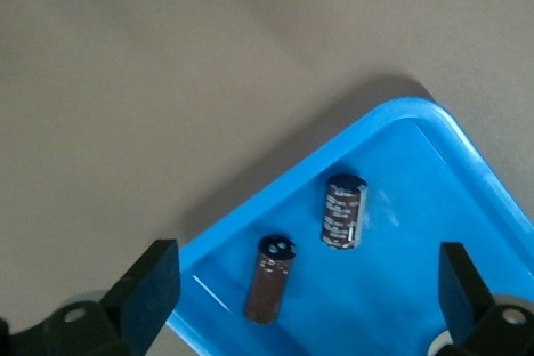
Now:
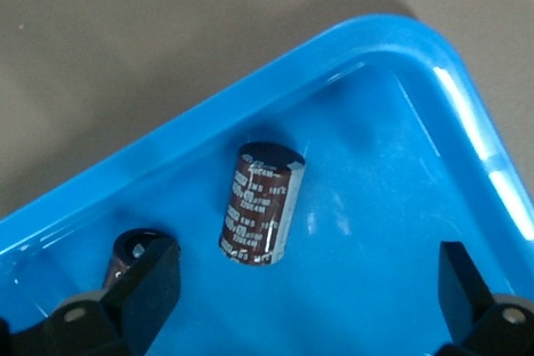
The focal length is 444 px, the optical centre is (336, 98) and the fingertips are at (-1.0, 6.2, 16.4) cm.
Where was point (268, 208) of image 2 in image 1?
[350, 214]
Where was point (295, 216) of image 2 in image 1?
[364, 217]
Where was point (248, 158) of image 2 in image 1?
[334, 186]
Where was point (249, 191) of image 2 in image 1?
[337, 206]
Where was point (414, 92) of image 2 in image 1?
[430, 135]
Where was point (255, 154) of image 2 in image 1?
[337, 183]
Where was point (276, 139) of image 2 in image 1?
[349, 171]
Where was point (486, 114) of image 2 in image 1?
[474, 148]
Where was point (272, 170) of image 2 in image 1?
[349, 192]
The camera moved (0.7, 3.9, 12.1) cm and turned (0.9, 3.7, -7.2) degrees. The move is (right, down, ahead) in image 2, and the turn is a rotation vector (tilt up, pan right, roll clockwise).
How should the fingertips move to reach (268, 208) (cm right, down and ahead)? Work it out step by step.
Same point in image 1: (350, 214)
Lens distortion: small
With the camera's turn undone = (350, 214) rotated by (-0.9, -3.7, 7.2) degrees = (306, 221)
Disparity in x = 306 - 268 = 38 px
Pixels from centre = 306 - 336 = -30 px
Depth = (focal length * move right - pixels from centre * move ahead) / disparity = (444 * 0.7 - (-30) * 12.1) / 38 = (310.8 - (-363)) / 38 = 673.8 / 38 = 17.7 cm
Right of the camera = (x - centre x) * depth / focal length = (268 - 336) * 17.7 / 444 = -2.7 cm
Down from the camera = (y - centre y) * depth / focal length = (208 - 98) * 17.7 / 444 = 4.4 cm
From the fingertips = (right, down, depth) - fingertips = (-2.7, 4.4, 17.7) - (-1.0, 6.2, 16.4) = (-1.7, -1.8, 1.3) cm
If I closed now, would that point be between the fingertips? maybe
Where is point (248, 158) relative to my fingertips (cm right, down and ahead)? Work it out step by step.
Same point in image 1: (334, 186)
Lens distortion: small
With the camera's turn undone = (334, 186) rotated by (-0.9, -3.7, 7.2) degrees = (294, 191)
Disparity in x = 294 - 248 = 46 px
Pixels from centre = 294 - 336 = -42 px
Depth = (focal length * move right - pixels from centre * move ahead) / disparity = (444 * 0.7 - (-42) * 12.1) / 46 = (310.8 - (-508.2)) / 46 = 819 / 46 = 17.8 cm
Right of the camera = (x - centre x) * depth / focal length = (248 - 336) * 17.8 / 444 = -3.5 cm
Down from the camera = (y - centre y) * depth / focal length = (158 - 98) * 17.8 / 444 = 2.4 cm
From the fingertips = (right, down, depth) - fingertips = (-3.5, 2.4, 17.8) - (-1.0, 6.2, 16.4) = (-2.5, -3.8, 1.4) cm
If I closed now, would that point be between the fingertips? no
